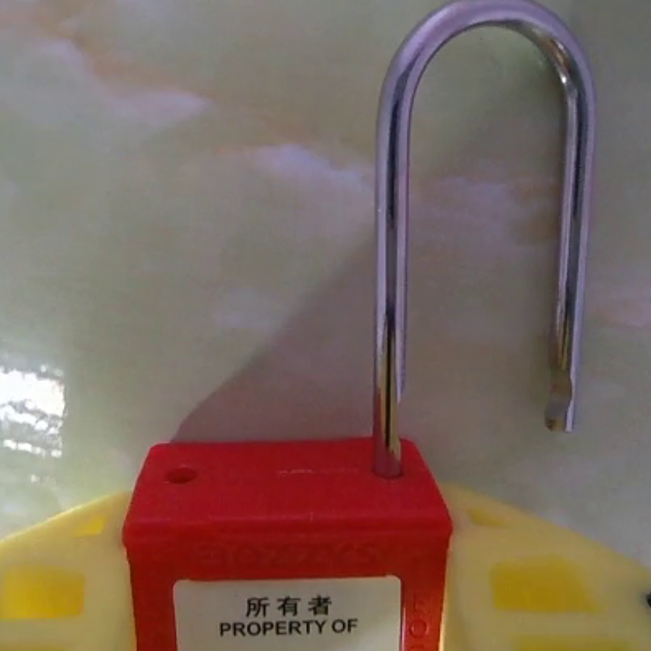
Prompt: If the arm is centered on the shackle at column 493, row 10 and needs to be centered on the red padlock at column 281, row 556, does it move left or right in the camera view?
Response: left

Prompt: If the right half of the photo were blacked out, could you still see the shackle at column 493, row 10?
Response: no

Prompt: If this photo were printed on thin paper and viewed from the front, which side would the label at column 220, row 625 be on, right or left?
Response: left

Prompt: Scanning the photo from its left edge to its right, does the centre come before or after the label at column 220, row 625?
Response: after

